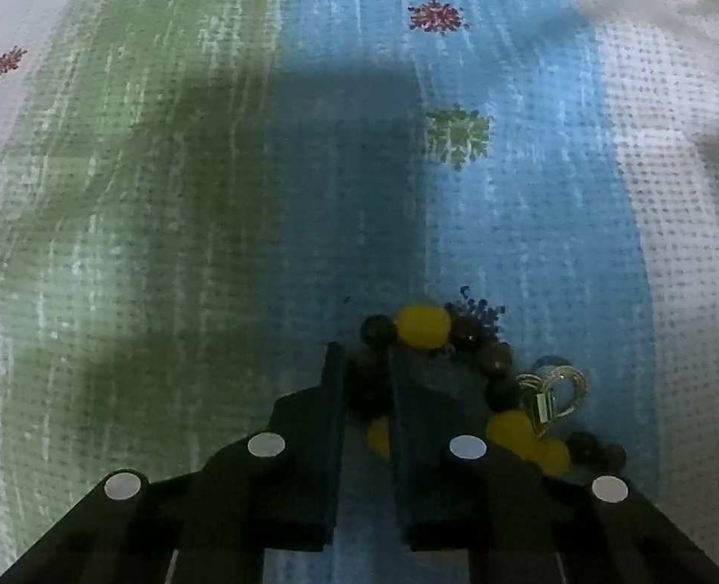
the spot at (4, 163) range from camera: 5.0 inches
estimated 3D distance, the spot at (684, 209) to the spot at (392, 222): 4.0 inches
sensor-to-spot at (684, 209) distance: 5.1 inches
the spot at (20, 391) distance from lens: 4.3 inches
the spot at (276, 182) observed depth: 5.1 inches
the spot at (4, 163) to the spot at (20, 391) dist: 3.3 inches
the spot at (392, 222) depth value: 5.0 inches
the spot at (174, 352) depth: 4.6 inches
